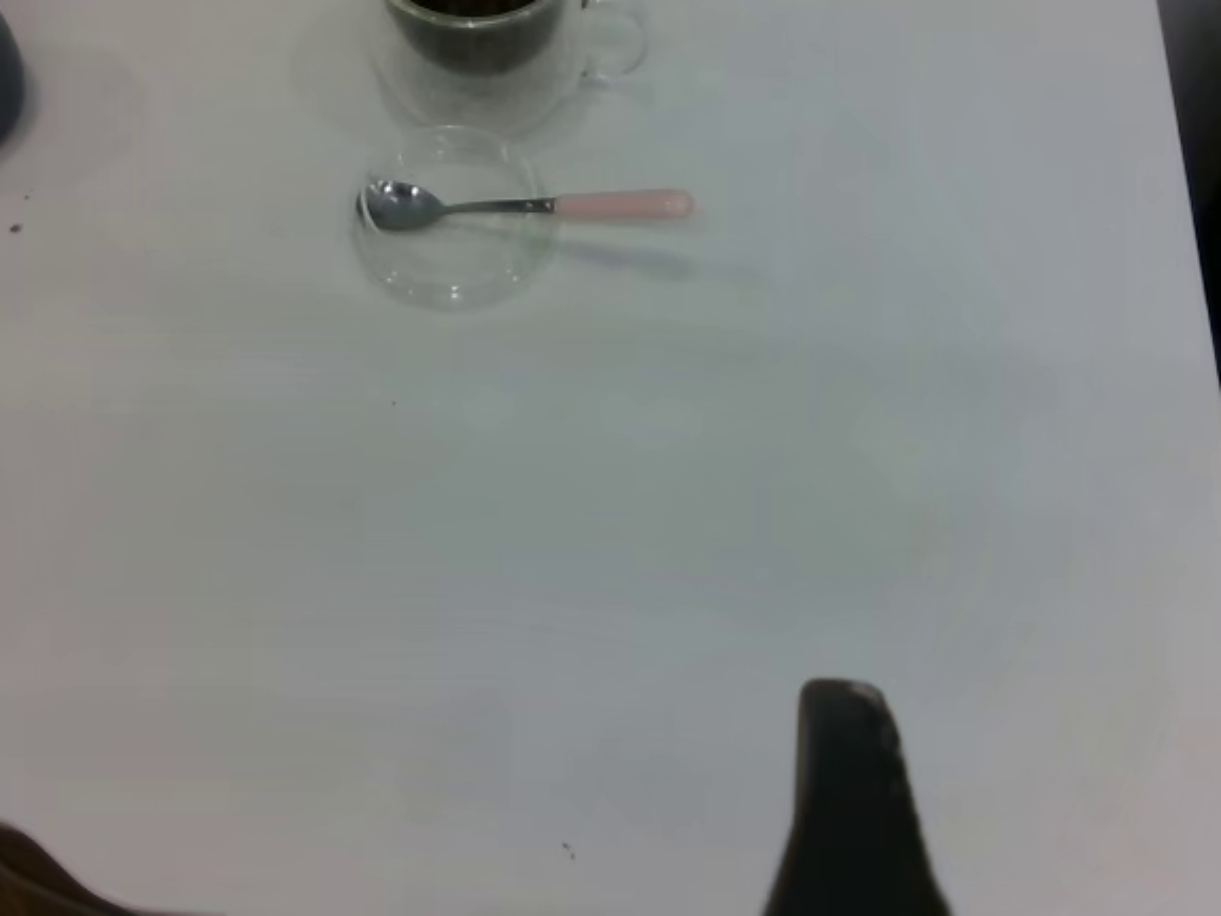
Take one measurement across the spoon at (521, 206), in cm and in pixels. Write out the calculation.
Real size ≈ 14.3 cm
Endpoints: (364, 206), (693, 206)
Size in the image = 693 − 364 = 329 px
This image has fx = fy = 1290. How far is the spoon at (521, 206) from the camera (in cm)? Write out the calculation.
Depth = focal length × real size ÷ size in the image = 1290 × 14.3 ÷ 329 = 56.1 cm
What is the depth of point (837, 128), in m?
0.60
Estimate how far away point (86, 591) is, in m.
0.48
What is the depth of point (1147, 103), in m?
0.62
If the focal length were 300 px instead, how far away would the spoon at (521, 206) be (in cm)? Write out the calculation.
Depth = focal length × real size ÷ size in the image = 300 × 14.3 ÷ 329 = 13.0 cm
